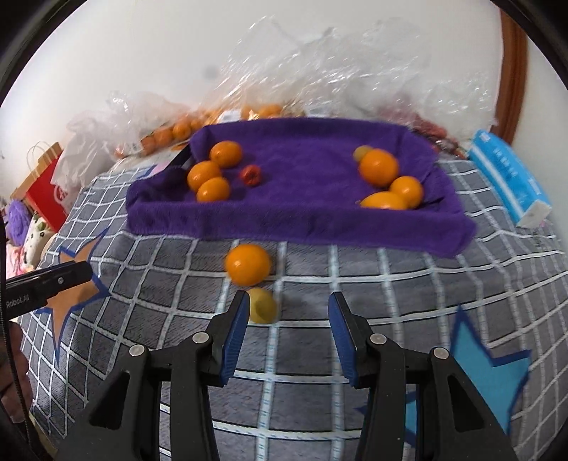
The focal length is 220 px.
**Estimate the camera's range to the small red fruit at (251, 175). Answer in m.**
0.227 m

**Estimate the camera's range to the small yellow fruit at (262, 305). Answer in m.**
0.139 m

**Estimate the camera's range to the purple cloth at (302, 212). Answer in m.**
0.166 m

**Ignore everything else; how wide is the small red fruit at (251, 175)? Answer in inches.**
0.9 in

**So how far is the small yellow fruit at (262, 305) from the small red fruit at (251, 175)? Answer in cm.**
14.6 cm

